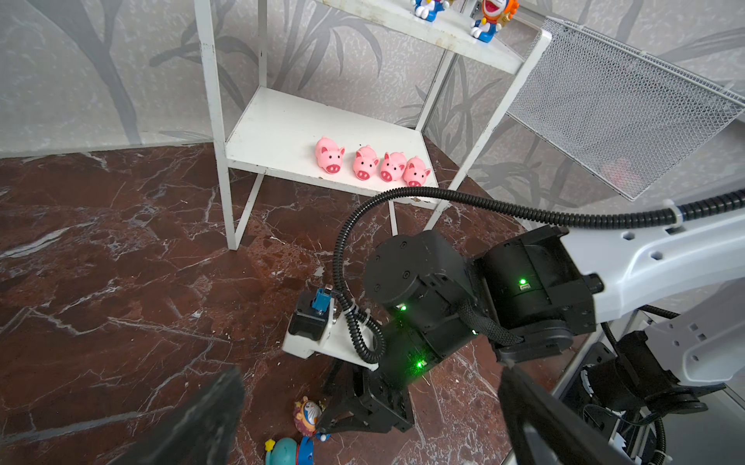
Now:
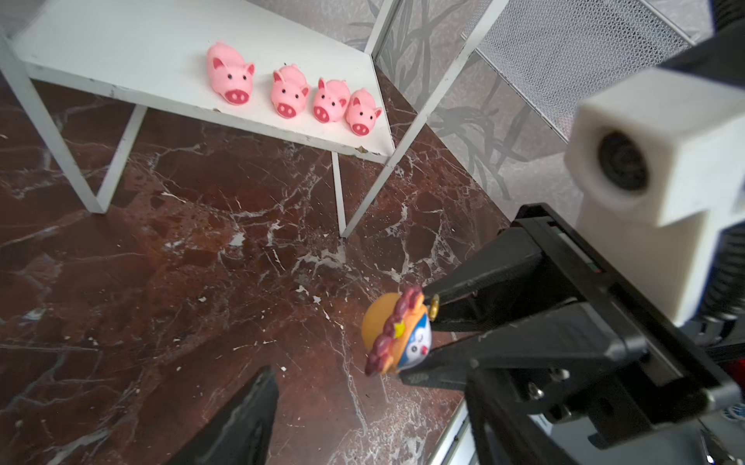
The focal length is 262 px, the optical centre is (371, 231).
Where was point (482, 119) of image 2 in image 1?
[526, 172]
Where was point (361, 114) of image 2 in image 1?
[415, 174]
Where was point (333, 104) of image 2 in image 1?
[395, 168]
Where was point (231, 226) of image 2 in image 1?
[314, 261]
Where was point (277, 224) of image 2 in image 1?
[347, 261]
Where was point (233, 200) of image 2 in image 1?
[316, 242]
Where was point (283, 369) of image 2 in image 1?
hidden
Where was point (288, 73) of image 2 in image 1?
[365, 151]
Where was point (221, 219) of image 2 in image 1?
[308, 256]
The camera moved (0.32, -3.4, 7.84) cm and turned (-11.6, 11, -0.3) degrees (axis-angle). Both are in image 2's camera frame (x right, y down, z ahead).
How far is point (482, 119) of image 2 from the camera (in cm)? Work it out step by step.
Match in image 1: (526, 172)
Lens distortion: small, but non-square pixels can throw off triangulation
Estimated depth: about 68.4 cm
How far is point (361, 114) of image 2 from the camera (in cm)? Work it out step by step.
Match in image 1: (415, 174)
Lens distortion: small, but non-square pixels can throw off triangulation
Estimated depth: about 26.3 cm
